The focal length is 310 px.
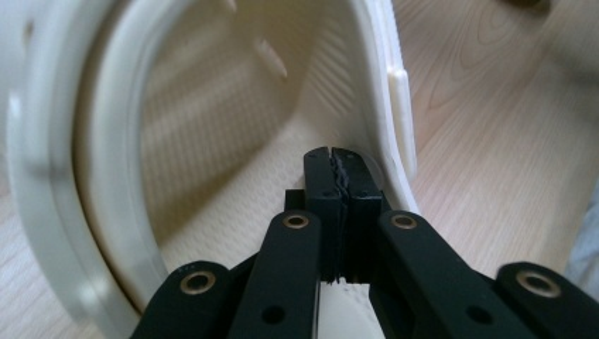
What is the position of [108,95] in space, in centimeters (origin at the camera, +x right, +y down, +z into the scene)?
(-4.9, -1.9, 7.8)

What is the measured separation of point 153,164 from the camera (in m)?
0.130

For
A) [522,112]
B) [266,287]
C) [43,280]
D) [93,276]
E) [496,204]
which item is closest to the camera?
[266,287]

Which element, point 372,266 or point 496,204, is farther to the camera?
point 496,204

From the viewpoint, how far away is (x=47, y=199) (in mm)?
73

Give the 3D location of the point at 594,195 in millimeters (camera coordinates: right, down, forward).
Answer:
(202, 18, 209)

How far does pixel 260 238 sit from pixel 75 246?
72 millimetres

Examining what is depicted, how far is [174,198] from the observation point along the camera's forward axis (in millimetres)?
130

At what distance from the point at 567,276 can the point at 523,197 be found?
0.053 metres

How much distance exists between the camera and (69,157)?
75 mm

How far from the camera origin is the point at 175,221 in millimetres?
128

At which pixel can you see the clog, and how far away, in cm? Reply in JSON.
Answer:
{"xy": [212, 120], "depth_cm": 14.2}

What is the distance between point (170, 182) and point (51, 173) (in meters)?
0.058

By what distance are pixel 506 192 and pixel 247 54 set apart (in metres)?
0.172

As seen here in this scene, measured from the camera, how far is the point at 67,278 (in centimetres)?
7.8

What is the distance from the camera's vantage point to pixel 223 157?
0.140 metres

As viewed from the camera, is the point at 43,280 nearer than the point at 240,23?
Yes

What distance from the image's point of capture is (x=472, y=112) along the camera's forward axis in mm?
194
